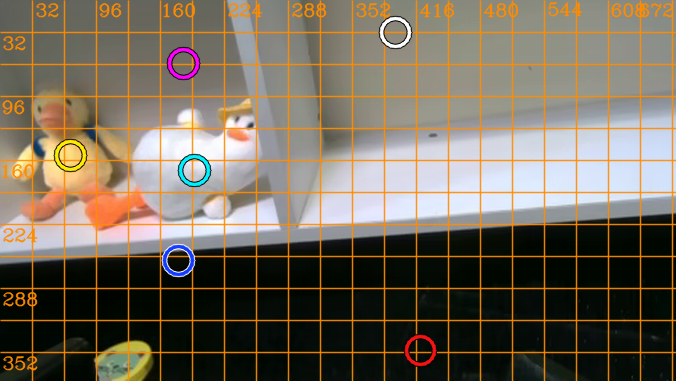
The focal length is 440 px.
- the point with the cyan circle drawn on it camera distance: 13.2 in
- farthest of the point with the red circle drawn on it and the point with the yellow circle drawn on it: the point with the yellow circle drawn on it
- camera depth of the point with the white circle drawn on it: 17.9 in
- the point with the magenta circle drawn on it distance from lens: 17.6 in
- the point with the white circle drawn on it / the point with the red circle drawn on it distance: 12.0 in
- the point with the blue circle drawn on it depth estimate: 18.6 in
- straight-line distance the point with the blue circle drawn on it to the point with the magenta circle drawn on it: 8.2 in
